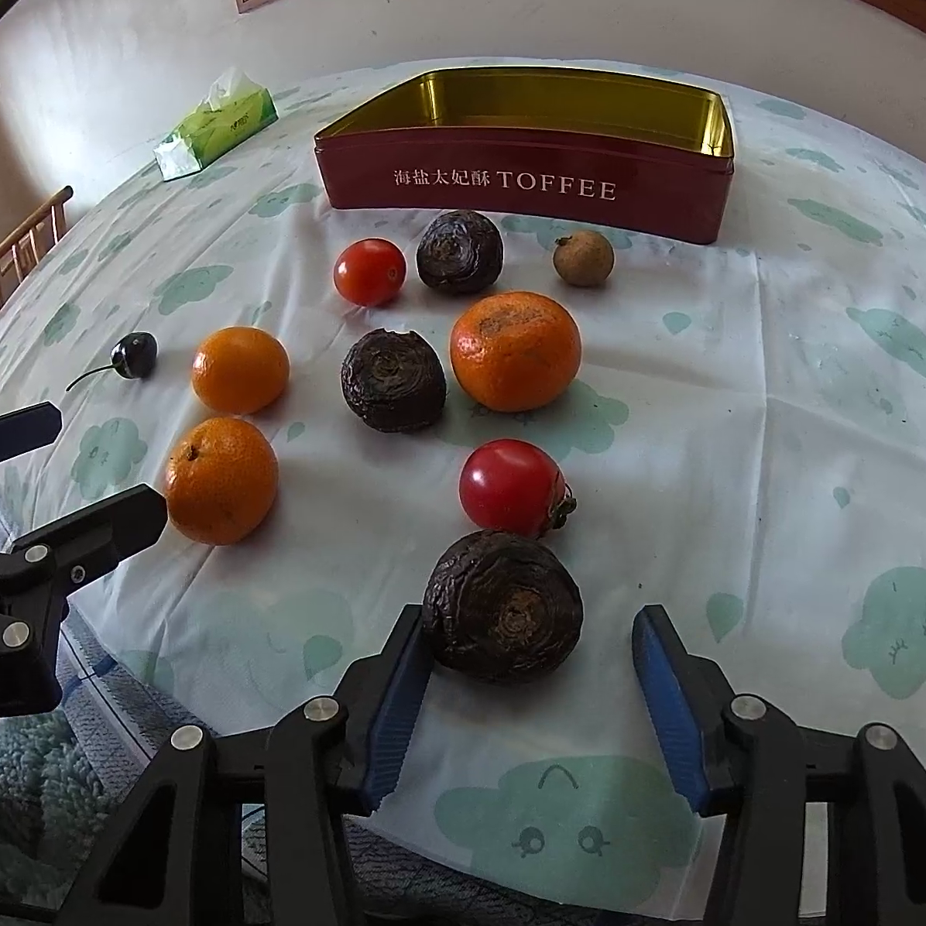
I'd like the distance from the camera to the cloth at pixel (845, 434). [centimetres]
Approximately 15.4 centimetres.
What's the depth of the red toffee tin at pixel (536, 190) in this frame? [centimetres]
It's about 20.8 centimetres away.
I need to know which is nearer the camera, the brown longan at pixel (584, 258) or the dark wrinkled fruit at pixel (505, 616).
That's the dark wrinkled fruit.
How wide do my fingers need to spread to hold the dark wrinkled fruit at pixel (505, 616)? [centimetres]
About 3.8 centimetres, judging by the image.
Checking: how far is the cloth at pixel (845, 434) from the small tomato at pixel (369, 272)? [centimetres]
The distance is about 20.0 centimetres.
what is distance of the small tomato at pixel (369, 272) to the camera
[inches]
The camera is 6.8 inches from the small tomato at pixel (369, 272).
